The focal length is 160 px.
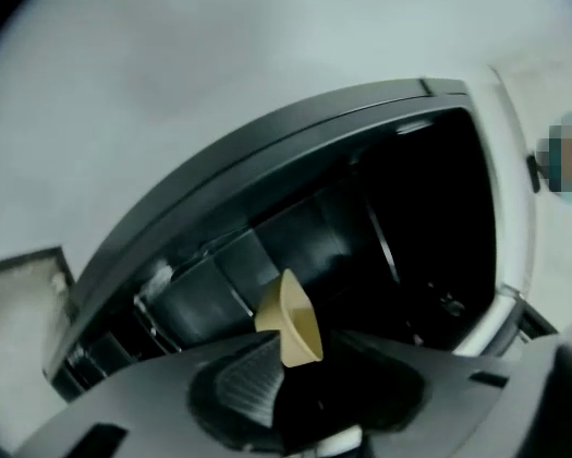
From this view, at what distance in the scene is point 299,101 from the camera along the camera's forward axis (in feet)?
1.211

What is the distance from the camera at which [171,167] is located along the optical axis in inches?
13.98

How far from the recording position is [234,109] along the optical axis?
0.357 m

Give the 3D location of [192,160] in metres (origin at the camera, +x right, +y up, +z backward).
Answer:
(-0.220, 0.162, -0.356)

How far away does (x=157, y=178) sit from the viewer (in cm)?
35.3

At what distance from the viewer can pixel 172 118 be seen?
0.339 m

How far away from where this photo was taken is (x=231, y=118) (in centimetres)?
35.9

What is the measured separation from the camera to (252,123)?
0.364 meters

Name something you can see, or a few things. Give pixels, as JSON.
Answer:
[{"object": "fridge", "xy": [389, 219]}]

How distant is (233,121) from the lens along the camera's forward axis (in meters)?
0.361

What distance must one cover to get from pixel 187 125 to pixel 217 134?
8.1cm

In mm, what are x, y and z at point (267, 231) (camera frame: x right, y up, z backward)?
(-44, -6, -387)
